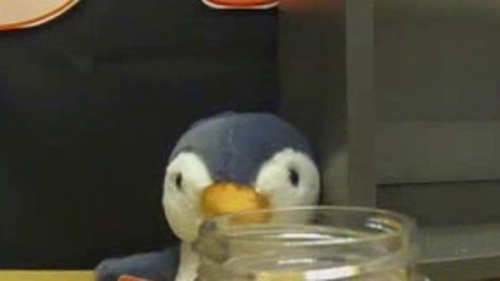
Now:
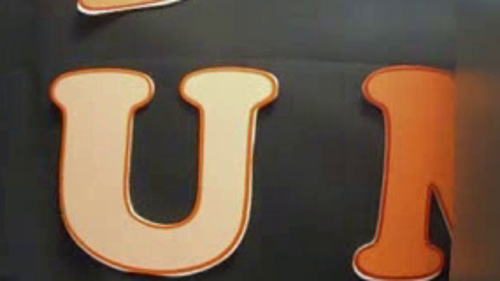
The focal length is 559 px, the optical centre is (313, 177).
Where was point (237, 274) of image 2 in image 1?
[89, 16]
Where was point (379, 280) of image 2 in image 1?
[225, 7]
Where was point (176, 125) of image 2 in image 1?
out of view
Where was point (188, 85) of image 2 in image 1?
out of view
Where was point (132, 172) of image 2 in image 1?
out of view
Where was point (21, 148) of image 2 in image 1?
out of view
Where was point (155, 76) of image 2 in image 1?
out of view
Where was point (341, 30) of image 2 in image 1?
out of view
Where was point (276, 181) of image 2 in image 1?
out of view
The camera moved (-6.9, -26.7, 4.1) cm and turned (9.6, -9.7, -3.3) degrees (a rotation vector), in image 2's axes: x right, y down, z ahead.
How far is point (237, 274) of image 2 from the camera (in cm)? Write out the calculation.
Match in image 1: (89, 16)
Lens distortion: too large to triangulate
Estimated depth: about 69.6 cm
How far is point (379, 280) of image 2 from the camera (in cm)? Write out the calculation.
Match in image 1: (225, 7)
Lens distortion: too large to triangulate
Estimated depth: about 67.5 cm
